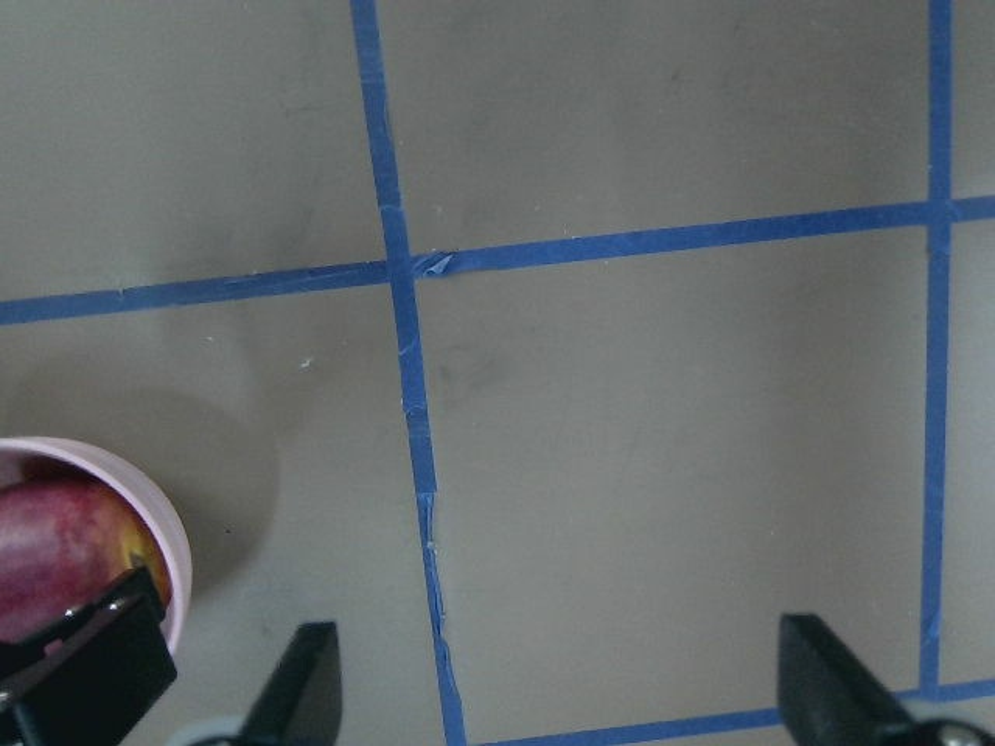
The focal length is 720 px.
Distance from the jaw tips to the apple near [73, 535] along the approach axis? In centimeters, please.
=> About 10.0 centimeters.
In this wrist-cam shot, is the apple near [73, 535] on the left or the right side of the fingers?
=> Left.
